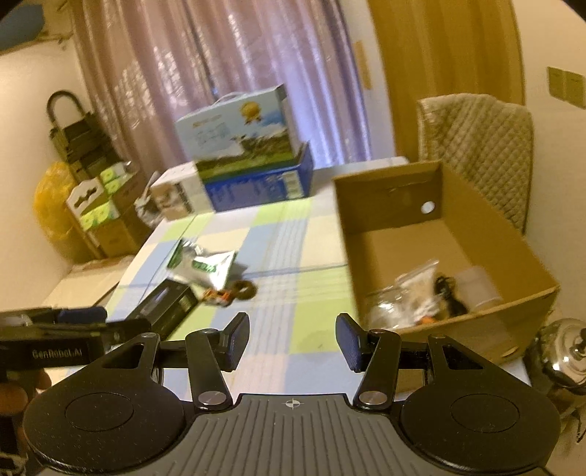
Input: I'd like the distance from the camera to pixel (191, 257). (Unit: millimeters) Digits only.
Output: 540
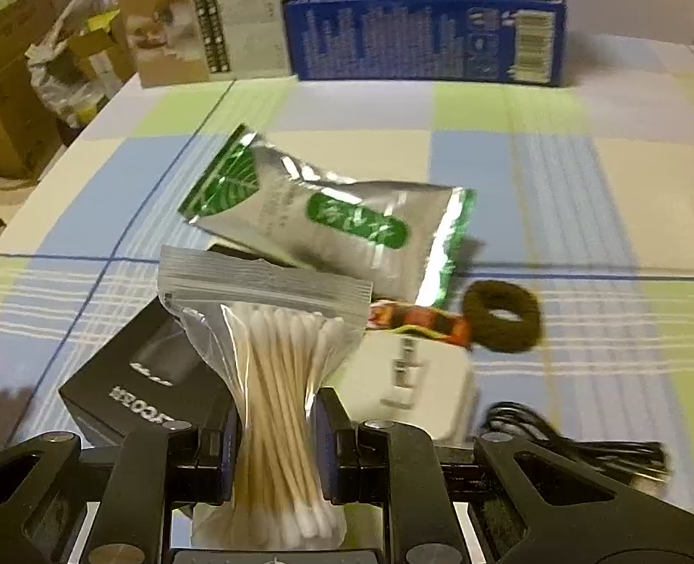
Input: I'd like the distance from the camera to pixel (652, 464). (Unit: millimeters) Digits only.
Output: 199
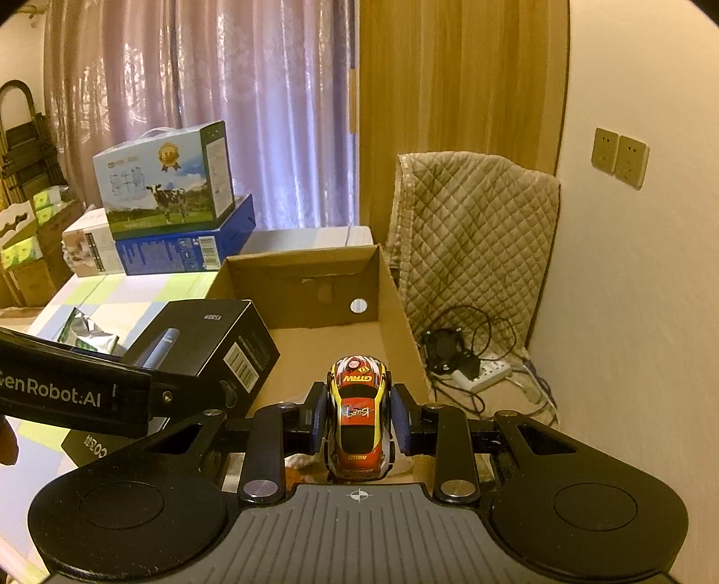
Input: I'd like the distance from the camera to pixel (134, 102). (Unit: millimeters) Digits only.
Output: 1169
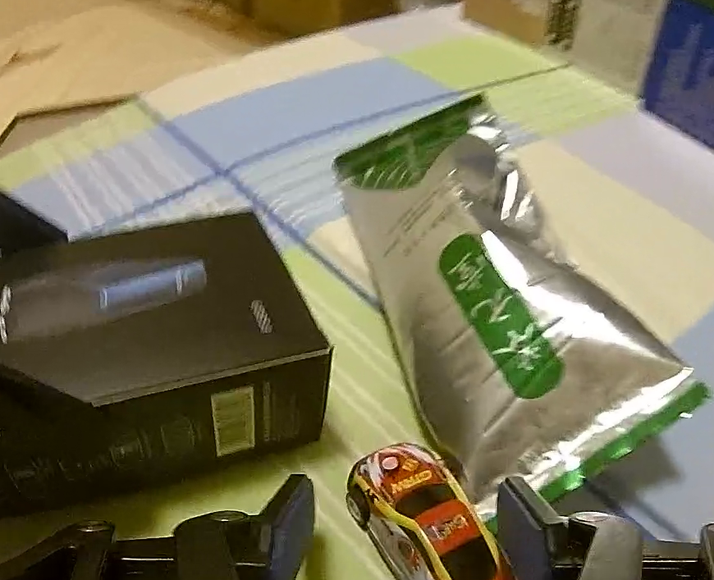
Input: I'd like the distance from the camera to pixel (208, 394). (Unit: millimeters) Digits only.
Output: 157
